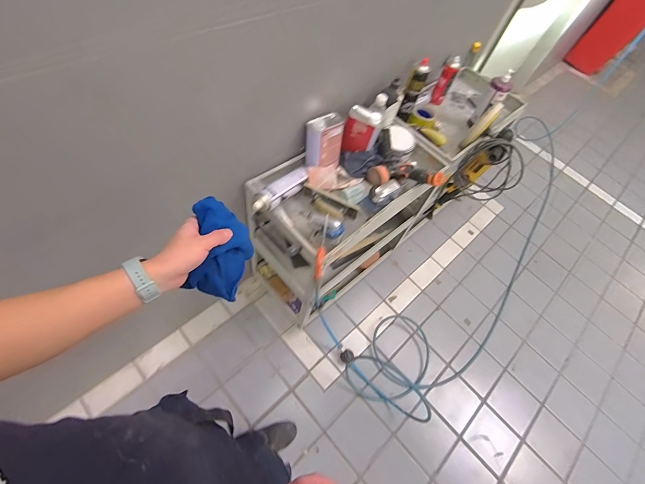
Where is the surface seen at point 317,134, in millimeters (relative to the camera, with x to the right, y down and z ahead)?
(-15, -337, 1001)

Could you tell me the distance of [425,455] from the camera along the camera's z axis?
1382 mm

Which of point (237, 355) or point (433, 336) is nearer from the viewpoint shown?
point (237, 355)

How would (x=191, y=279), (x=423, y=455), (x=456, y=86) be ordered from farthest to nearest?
1. (x=456, y=86)
2. (x=423, y=455)
3. (x=191, y=279)

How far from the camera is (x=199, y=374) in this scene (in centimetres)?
137.6

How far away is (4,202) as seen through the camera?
601 mm

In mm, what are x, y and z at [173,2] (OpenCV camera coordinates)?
(-272, -437, 584)

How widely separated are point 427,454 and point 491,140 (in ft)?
4.389

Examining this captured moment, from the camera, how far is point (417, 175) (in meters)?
1.115

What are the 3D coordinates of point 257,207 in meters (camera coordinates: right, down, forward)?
(-0.182, -0.096, 0.891)

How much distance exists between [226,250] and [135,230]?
45.4 centimetres

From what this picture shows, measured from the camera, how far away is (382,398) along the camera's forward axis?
1.428 meters

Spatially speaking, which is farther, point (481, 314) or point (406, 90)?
point (481, 314)

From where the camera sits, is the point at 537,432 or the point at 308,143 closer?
the point at 308,143

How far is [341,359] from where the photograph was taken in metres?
1.454

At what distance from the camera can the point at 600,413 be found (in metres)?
1.419

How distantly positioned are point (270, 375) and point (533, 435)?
120.1 cm

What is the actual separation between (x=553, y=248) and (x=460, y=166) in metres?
1.140

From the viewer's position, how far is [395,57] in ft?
3.819

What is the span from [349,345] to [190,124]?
3.835 feet

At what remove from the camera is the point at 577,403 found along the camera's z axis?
145.9 cm

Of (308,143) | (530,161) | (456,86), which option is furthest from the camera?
(530,161)

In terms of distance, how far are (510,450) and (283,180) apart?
59.05 inches
